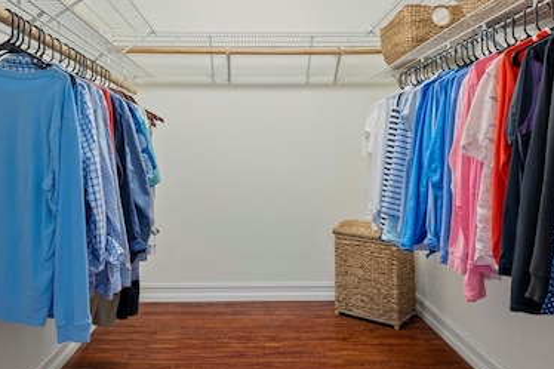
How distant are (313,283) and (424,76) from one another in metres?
1.66

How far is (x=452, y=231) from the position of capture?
1.61 metres

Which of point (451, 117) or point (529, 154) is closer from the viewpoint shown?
point (529, 154)

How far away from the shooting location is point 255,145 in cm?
333

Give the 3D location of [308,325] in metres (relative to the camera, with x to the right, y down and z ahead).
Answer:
(0.19, 0.86, 2.92)

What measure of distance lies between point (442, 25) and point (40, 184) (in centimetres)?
208

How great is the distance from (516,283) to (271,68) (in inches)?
97.8

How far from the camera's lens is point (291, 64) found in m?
3.31

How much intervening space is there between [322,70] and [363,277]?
1494 mm

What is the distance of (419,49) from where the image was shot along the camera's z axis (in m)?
2.31

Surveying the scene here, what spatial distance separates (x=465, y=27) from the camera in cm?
201

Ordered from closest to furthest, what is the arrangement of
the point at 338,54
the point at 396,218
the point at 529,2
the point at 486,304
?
1. the point at 529,2
2. the point at 396,218
3. the point at 486,304
4. the point at 338,54

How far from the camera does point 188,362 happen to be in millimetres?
2413

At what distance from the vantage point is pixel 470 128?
142 centimetres

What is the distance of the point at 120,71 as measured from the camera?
9.83 feet

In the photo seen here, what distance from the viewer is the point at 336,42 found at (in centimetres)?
329

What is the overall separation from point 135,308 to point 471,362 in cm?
172

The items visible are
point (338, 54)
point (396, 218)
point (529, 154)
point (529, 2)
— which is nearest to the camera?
point (529, 154)

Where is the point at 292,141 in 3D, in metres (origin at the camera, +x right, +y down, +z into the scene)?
(0.11, -0.33, 3.34)

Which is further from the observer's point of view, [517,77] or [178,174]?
[178,174]

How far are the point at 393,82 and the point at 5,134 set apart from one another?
106 inches

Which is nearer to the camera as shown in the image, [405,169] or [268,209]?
[405,169]

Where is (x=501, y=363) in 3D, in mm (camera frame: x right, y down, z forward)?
(1030, 818, 2236)
